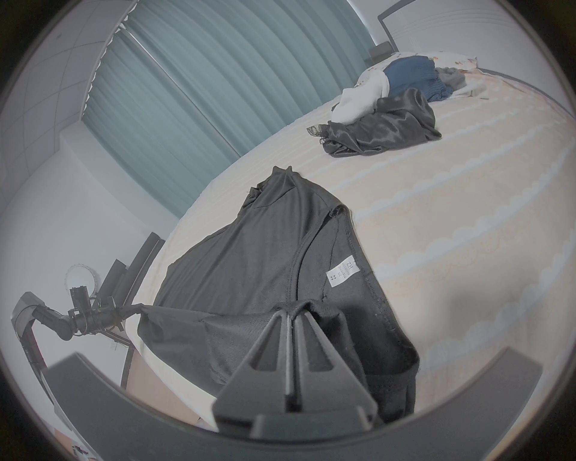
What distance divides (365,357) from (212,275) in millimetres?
254

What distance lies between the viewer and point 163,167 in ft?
5.39

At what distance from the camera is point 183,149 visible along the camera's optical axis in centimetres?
149.6

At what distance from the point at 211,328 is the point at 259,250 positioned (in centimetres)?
12.9

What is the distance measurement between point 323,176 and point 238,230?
19.3 centimetres

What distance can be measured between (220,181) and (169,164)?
1.28 metres

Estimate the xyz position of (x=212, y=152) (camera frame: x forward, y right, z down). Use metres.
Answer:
(1.536, -0.846, -0.887)

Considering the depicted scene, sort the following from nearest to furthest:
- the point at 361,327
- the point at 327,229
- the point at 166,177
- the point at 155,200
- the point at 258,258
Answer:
1. the point at 361,327
2. the point at 327,229
3. the point at 258,258
4. the point at 166,177
5. the point at 155,200

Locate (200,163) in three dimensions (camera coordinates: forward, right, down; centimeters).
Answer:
(163.5, -105.3, -81.0)

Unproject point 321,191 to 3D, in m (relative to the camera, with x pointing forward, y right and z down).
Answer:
(0.229, 0.051, -0.060)

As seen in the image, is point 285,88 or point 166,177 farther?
point 166,177

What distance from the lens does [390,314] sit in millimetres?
94

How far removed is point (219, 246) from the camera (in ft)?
1.01

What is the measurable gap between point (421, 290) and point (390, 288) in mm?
25

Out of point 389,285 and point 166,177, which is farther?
point 166,177

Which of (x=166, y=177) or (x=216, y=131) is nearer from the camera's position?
(x=216, y=131)

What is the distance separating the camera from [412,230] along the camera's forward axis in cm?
12.4

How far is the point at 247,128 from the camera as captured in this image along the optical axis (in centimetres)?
136.2

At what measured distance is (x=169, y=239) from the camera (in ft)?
2.92

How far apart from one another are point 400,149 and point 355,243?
18.8cm

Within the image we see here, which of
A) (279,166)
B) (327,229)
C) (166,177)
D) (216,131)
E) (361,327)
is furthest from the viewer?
(166,177)

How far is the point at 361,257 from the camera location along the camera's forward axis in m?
0.13

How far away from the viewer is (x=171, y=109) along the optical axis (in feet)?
3.73
